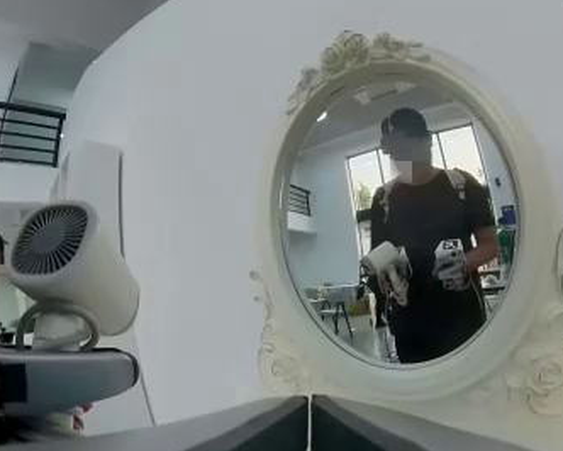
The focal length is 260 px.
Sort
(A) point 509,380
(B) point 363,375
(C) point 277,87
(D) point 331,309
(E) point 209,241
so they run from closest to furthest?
(A) point 509,380
(B) point 363,375
(D) point 331,309
(C) point 277,87
(E) point 209,241

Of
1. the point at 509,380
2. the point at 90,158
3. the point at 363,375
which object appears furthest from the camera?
the point at 90,158

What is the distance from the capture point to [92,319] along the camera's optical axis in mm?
145

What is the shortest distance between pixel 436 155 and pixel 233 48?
0.675 meters

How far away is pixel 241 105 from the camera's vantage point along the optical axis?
0.661m

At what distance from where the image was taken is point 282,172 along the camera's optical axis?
0.565 m

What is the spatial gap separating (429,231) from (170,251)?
0.778m

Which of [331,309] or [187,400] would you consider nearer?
[331,309]

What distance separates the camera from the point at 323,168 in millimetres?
525

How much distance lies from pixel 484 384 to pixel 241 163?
0.674 meters

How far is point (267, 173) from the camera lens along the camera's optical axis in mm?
568

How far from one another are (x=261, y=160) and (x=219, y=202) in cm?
17.2

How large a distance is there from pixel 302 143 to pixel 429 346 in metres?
0.481

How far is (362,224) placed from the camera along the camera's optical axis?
46.4 centimetres

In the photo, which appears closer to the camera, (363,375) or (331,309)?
(363,375)

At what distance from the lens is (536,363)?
0.743ft

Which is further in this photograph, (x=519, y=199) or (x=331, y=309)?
(x=331, y=309)

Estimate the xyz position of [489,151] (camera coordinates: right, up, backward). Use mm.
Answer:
(324, 132, -331)

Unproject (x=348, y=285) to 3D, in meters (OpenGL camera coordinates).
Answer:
(0.128, -0.114, -0.468)

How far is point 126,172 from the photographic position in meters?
1.189

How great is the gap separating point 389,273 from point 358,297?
0.248ft

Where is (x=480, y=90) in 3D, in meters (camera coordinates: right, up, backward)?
(0.303, 0.229, -0.320)

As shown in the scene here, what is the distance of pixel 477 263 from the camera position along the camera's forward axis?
0.329 meters
